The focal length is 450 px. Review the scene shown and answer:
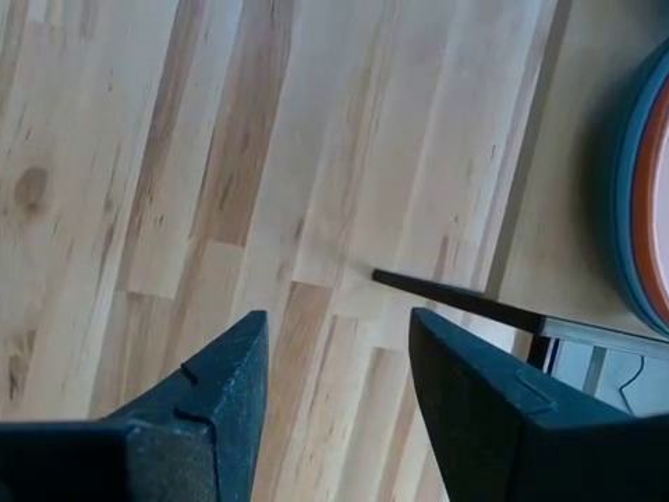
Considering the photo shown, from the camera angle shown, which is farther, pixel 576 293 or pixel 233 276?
pixel 233 276

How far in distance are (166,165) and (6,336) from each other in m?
0.162

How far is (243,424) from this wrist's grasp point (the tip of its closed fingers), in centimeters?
4.1

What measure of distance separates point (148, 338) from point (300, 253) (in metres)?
0.135

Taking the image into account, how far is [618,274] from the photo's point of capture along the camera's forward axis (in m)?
0.262

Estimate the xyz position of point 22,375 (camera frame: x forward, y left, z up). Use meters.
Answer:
(0.297, 0.218, -0.087)

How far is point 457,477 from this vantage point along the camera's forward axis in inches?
3.23

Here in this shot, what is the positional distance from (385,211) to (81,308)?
0.253 metres

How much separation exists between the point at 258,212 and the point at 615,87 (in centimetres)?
24.6

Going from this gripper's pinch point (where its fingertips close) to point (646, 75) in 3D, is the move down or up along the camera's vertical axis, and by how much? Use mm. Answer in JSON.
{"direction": "up", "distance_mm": 111}

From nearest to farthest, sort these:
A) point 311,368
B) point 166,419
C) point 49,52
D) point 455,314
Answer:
point 166,419 → point 49,52 → point 311,368 → point 455,314

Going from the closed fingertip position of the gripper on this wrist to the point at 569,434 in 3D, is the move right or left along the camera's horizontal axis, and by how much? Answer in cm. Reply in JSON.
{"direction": "right", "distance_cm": 2.6}

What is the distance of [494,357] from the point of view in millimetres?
81

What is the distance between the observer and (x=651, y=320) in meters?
0.264

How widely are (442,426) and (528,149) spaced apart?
22.4 cm

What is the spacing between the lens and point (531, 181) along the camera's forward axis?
267 millimetres

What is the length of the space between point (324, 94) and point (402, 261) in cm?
15.9

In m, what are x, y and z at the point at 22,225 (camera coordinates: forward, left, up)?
(0.287, 0.210, 0.017)

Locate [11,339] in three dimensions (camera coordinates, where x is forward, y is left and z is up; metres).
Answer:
(0.292, 0.222, -0.061)

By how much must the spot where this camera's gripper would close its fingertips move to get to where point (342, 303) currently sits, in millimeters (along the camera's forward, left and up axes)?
(282, -4, -26)

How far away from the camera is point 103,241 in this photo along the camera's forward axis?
0.309m

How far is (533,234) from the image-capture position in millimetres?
270

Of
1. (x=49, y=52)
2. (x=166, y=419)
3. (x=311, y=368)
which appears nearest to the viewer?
(x=166, y=419)

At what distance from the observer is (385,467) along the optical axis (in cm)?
43.0

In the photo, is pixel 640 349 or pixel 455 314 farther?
pixel 455 314

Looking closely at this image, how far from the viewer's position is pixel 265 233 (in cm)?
35.7

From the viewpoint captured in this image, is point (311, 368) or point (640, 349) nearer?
point (640, 349)
